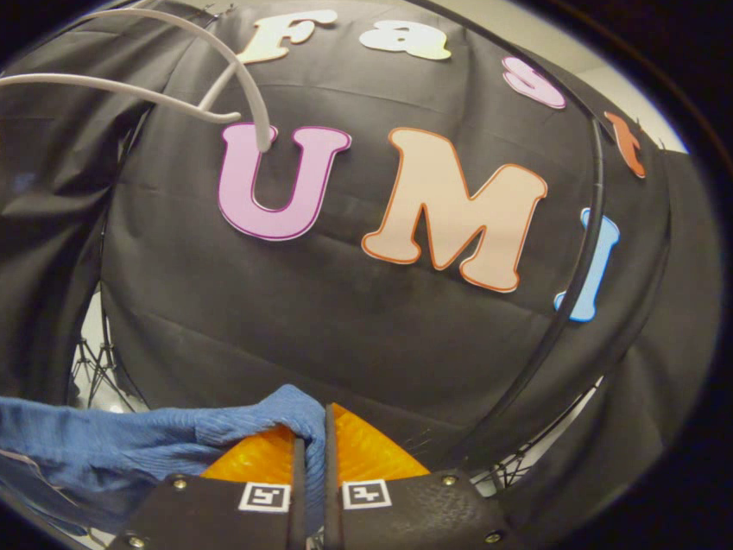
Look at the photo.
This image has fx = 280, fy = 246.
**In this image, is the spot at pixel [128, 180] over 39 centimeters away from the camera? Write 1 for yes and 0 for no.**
1

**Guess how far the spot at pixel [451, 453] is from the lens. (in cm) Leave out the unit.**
62.8

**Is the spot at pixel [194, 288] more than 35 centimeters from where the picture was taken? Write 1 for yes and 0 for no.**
1

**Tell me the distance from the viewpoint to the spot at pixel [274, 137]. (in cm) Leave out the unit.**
48.3

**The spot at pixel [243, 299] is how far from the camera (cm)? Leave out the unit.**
52.9

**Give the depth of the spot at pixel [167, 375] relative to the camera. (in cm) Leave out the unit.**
54.7

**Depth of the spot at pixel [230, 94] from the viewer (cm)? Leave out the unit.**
47.6

